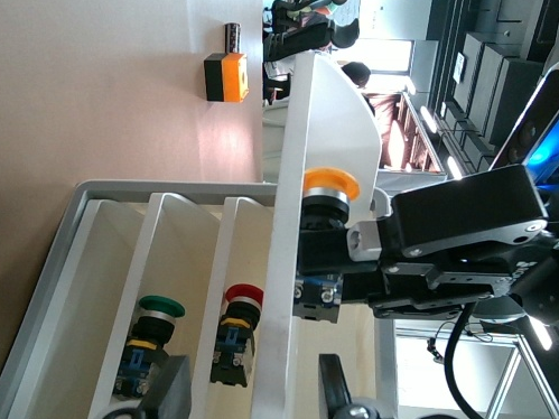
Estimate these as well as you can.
Tell me the distance between point x=495, y=188 and point x=36, y=35. Answer in centimetres. Just the number.
34.7
If I'm looking through this camera, how far away is point x=83, y=121? Answer in centimetres. Just the number.
41.2
Measure how much further back point x=187, y=214 is relative to point x=36, y=35. Answer in centimetres. Just the number.
6.6
